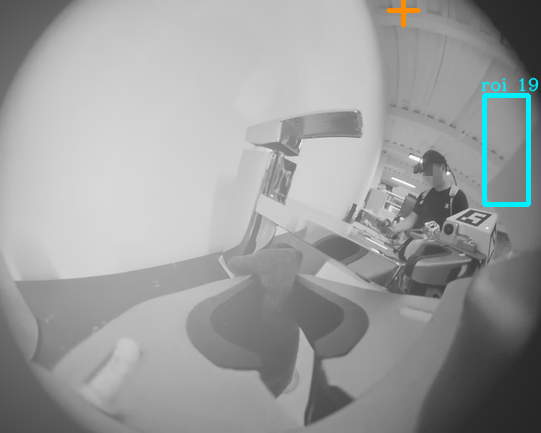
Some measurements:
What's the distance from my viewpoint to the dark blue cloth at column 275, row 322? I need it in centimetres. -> 8.9
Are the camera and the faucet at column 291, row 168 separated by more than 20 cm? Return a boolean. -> False
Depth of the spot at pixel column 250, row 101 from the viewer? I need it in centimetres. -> 13.2
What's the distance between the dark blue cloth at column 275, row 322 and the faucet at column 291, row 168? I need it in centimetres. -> 13.8
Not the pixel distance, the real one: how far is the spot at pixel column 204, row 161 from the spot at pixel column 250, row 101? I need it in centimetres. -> 9.9
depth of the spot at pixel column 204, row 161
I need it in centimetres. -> 13.0
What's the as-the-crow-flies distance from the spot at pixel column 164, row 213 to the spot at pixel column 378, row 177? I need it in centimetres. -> 460.9
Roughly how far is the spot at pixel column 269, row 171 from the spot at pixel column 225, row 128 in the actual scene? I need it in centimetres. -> 8.9
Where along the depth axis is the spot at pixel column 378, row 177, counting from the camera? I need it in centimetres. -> 310.5
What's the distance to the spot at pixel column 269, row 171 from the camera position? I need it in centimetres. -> 10.3
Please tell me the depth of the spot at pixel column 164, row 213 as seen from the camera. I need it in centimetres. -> 11.8
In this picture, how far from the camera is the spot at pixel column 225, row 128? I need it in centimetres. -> 12.9
